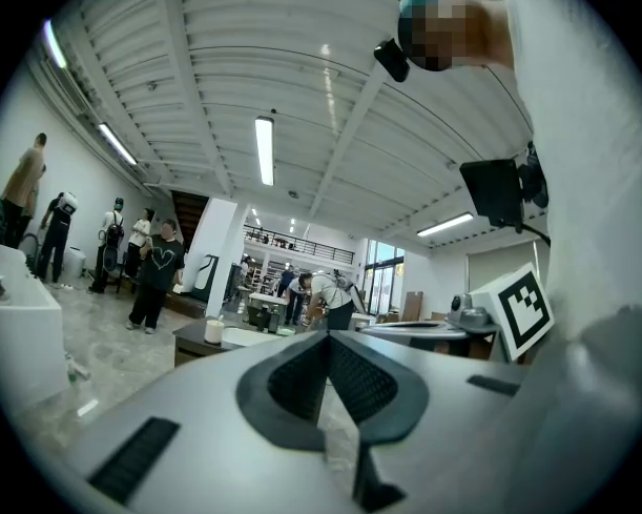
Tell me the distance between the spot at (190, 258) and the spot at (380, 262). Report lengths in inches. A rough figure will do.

Looks like 204 inches.

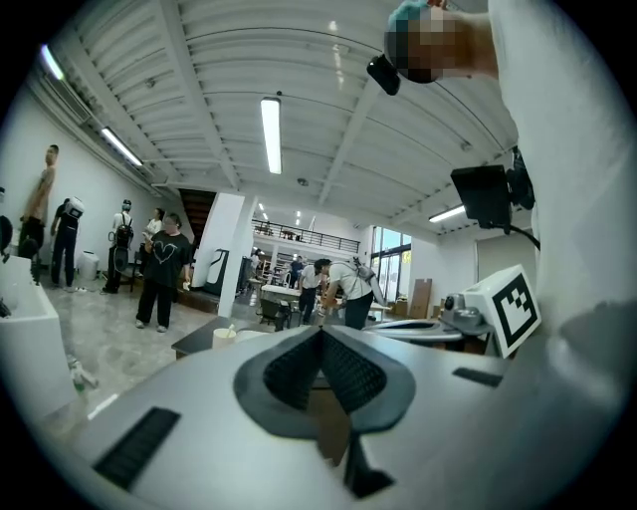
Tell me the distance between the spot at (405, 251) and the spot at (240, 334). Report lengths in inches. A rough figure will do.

Looks like 207 inches.

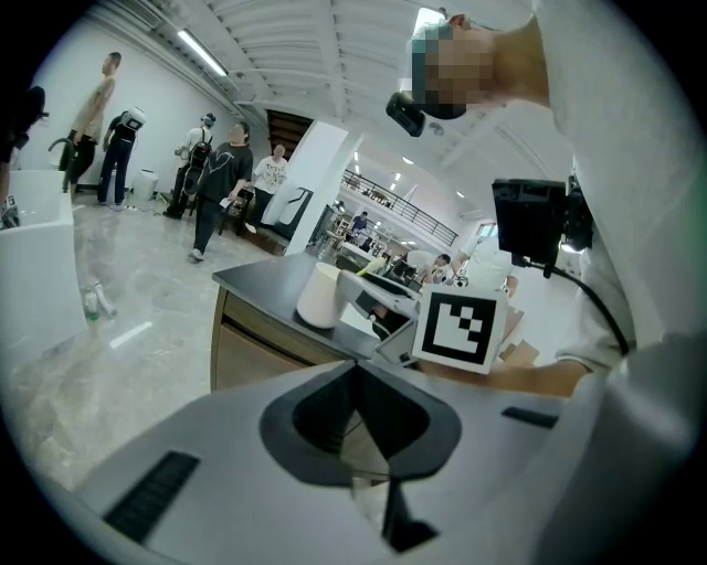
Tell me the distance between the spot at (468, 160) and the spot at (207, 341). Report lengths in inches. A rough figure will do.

Looks like 138 inches.

